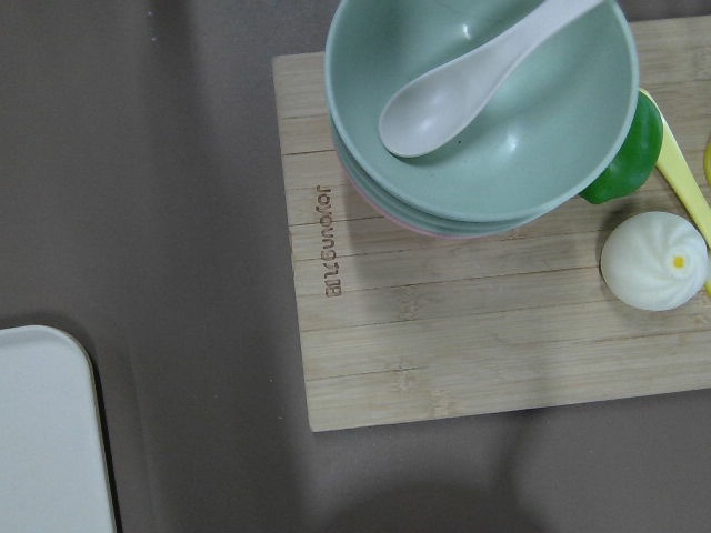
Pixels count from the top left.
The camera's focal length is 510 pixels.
**Question:** Give an estimate of the distance between point (672, 308) and the board at (468, 300). Answer in a sentence.
**Answer:** Between point (672, 308) and the board at (468, 300), the distance is 13.0 cm.

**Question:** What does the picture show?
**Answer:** A top-down view of a dark grey surface with a wooden Joyoung board holding stacked bowls, a spoon, a toy-like white bun and a few other colourful items, plus part of a white object at the lower left.

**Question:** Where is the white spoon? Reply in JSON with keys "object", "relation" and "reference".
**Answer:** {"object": "white spoon", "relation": "in", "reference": "top bowl"}

**Question:** Where along the depth axis is point (177, 379), counting from the camera? Tell me briefly.
**Answer:** Point (177, 379) sits 33.5 cm from the camera.

**Question:** How distant is point (142, 264) from point (514, 217)? Tell me briefly.
**Answer:** The estimated distance from point (142, 264) to point (514, 217) is 24.1 cm.

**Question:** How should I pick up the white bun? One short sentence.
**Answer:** Grip it gently around its sides, taking care not to squash it in case it is soft.

**Question:** For this photo, is point (514, 217) or point (276, 252) closer to the camera? Answer in a sentence.
**Answer:** Of the two, point (514, 217) and point (276, 252), the one nearest the camera is point (514, 217).

